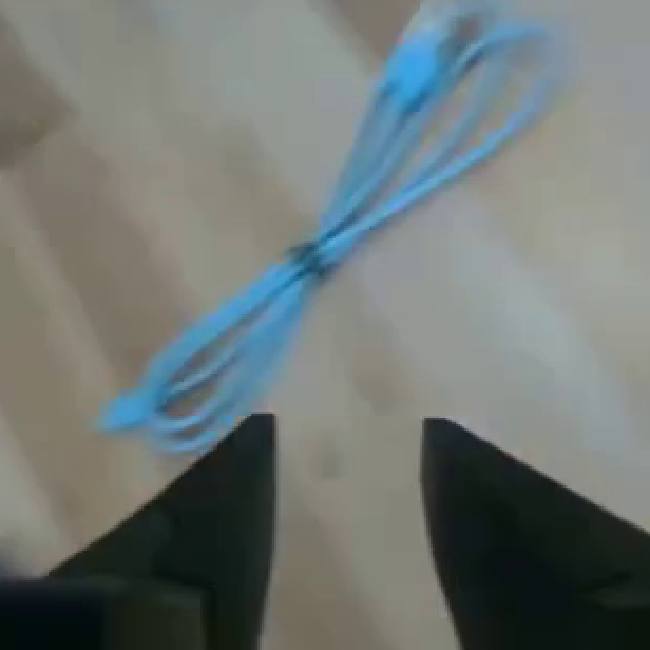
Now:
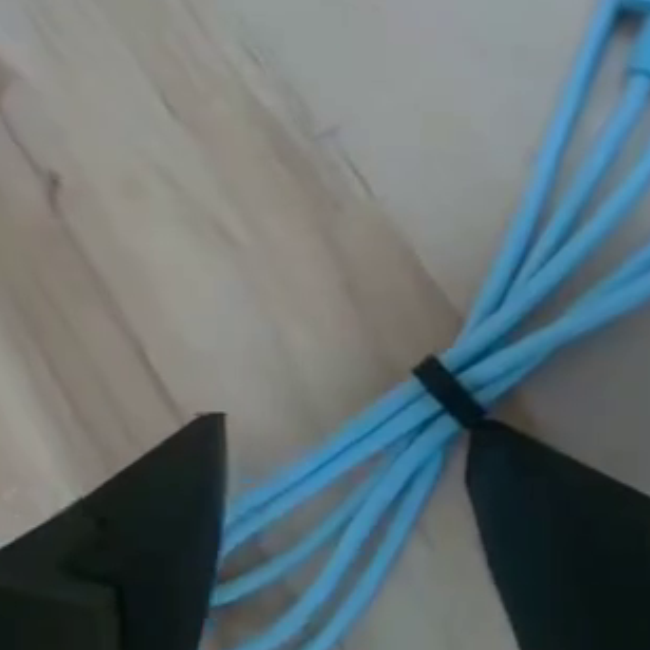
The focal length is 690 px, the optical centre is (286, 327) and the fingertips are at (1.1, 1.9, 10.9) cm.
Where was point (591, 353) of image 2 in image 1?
[378, 234]
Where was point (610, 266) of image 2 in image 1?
[385, 194]
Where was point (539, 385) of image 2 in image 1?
[354, 252]
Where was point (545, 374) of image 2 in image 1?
[362, 246]
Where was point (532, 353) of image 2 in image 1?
[354, 235]
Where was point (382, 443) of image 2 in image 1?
[270, 291]
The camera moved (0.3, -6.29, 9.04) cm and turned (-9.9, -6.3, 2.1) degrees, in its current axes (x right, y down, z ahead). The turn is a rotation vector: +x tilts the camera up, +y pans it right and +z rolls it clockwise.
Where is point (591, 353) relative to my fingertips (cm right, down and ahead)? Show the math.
Same point in image 1: (378, 234)
Lens distortion: small
Without the rotation = (378, 234) rotated by (9.9, 6.3, -2.1) degrees = (456, 100)
Shift in y = 100 − 353 = -253 px
Pixels from centre = 100 − 327 = -227 px
Depth = (focal length × move down − pixels from centre × move ahead) ÷ shift = (690 × (-6.29) − (-227) × 9.04) ÷ (-253) = (-4340.1 − (-2052.08)) ÷ (-253) = -2288.02 ÷ (-253) = 9.0 cm
Right of the camera = (x − centre x) × depth ÷ focal length = (591 − 286) × 9.0 ÷ 690 = 4.0 cm
Down from the camera = (y − centre y) × depth ÷ focal length = (353 − 327) × 9.0 ÷ 690 = 0.3 cm
From the fingertips = (right, down, depth) − fingertips = (4.0, 0.3, 9.0) − (1.1, 1.9, 10.9) = (2.9, -1.6, -1.9) cm
Between the fingers? no
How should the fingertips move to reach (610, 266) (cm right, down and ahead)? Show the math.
Same point in image 1: (385, 194)
Lens distortion: small
Without the rotation = (385, 194) rotated by (9.9, 6.3, -2.1) degrees = (464, 55)
Shift in y = 55 − 266 = -211 px
Pixels from centre = 55 − 327 = -272 px
Depth = (focal length × move down − pixels from centre × move ahead) ÷ shift = (690 × (-6.29) − (-272) × 9.04) ÷ (-211) = (-4340.1 − (-2458.88)) ÷ (-211) = -1881.22 ÷ (-211) = 8.9 cm
Right of the camera = (x − centre x) × depth ÷ focal length = (610 − 286) × 8.9 ÷ 690 = 4.2 cm
Down from the camera = (y − centre y) × depth ÷ focal length = (266 − 327) × 8.9 ÷ 690 = -0.8 cm
From the fingertips = (right, down, depth) − fingertips = (4.2, -0.8, 8.9) − (1.1, 1.9, 10.9) = (3.1, -2.7, -2.0) cm
Between the fingers? no
